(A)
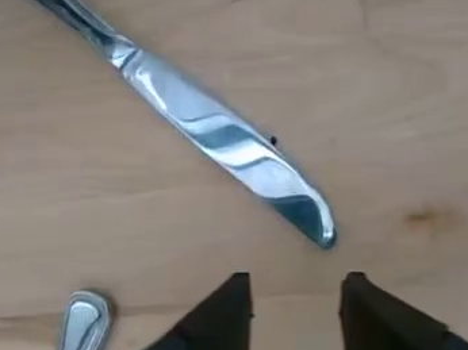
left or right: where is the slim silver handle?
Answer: left
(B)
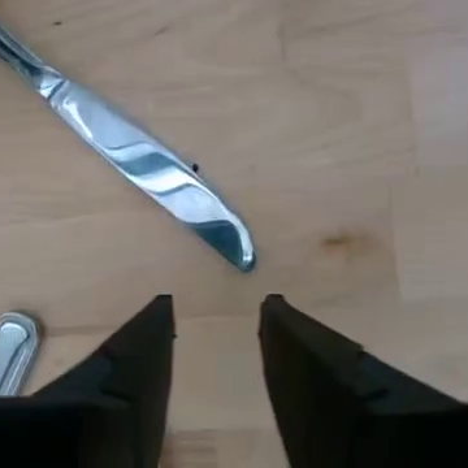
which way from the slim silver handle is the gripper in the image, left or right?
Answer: right
